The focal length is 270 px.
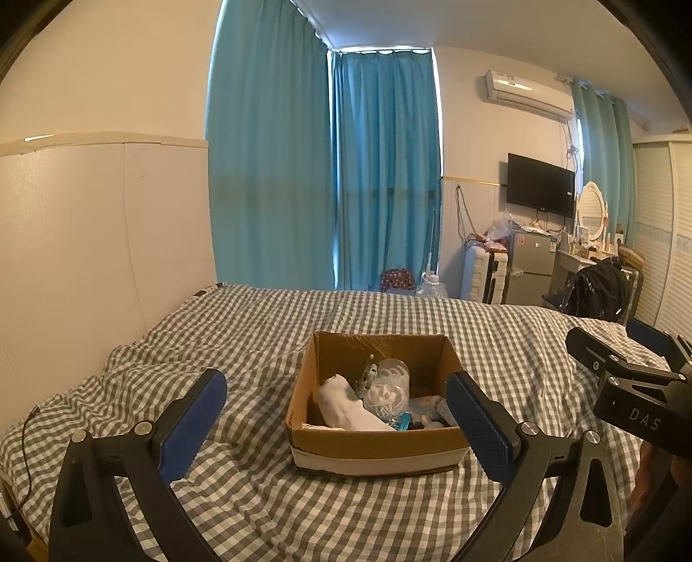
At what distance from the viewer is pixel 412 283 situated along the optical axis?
2267 mm

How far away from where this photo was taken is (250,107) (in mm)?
910

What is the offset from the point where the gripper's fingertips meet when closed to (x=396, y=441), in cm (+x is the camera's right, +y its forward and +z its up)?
(6.0, 10.1, -11.0)

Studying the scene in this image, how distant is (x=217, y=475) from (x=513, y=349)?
56.5 cm

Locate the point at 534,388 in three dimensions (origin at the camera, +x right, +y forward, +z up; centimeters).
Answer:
(34.7, 34.7, -16.2)

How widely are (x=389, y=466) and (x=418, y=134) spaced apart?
7.645 ft

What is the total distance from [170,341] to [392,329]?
19.46 inches

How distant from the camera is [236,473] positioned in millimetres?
253

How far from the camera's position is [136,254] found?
1.629 feet

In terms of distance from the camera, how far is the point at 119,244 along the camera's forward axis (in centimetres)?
44.1

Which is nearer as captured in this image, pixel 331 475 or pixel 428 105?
pixel 331 475

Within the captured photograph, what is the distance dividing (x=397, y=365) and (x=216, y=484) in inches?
12.09

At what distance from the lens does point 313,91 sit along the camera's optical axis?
1517mm

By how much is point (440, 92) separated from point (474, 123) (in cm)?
39.7

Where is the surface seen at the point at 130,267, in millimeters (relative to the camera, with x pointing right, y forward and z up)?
(-477, 482, 66)

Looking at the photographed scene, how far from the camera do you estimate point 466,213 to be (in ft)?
6.35

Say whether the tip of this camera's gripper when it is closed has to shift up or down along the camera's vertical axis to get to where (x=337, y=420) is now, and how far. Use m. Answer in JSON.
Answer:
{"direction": "down", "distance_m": 0.123}

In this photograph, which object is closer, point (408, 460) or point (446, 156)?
point (408, 460)

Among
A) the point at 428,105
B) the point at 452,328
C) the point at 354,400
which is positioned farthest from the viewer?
the point at 428,105

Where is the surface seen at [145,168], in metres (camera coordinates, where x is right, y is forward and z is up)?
(-0.466, 0.472, 0.310)

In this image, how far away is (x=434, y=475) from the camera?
269 millimetres

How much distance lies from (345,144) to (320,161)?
0.44 metres

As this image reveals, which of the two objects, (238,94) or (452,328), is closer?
(452,328)

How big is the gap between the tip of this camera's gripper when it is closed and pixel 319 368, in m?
0.30

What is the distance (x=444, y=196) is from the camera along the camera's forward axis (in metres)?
1.95

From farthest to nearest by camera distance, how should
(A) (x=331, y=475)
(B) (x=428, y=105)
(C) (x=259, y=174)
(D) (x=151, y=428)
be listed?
(B) (x=428, y=105)
(C) (x=259, y=174)
(A) (x=331, y=475)
(D) (x=151, y=428)

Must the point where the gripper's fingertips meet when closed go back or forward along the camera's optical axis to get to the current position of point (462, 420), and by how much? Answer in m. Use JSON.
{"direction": "back", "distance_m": 0.043}
